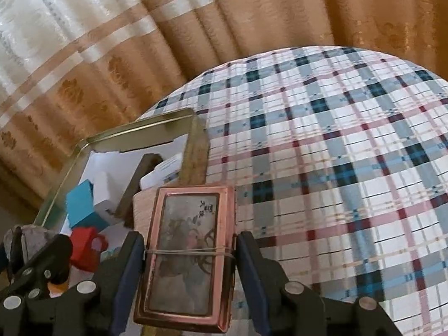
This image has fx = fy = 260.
(1) depth from camera for the copper-framed case at <185, 255>
Solution: 11.1 centimeters
(2) depth from camera for the red block at <87, 247>
Solution: 23.9 centimeters
(3) depth from camera for the round table at <373, 184>
Solution: 18.4 centimeters
(4) To grasp the copper-framed case at <185, 255>, what opening width is needed?
Solution: 3.9 centimeters
